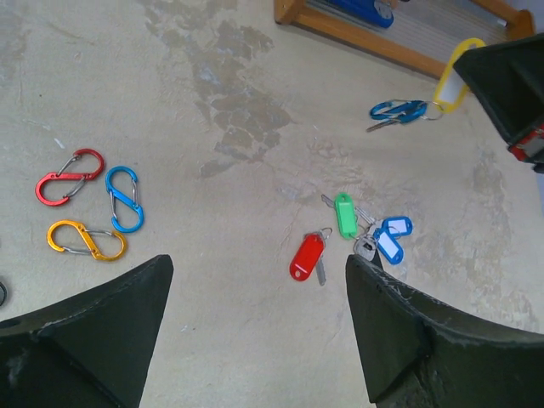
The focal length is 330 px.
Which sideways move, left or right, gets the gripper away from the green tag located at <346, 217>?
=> Left.
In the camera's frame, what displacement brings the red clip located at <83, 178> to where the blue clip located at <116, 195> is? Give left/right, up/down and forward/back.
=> Right by 20 mm, down by 12 mm and forward by 9 mm.
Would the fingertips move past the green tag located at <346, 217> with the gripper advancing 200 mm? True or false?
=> True.
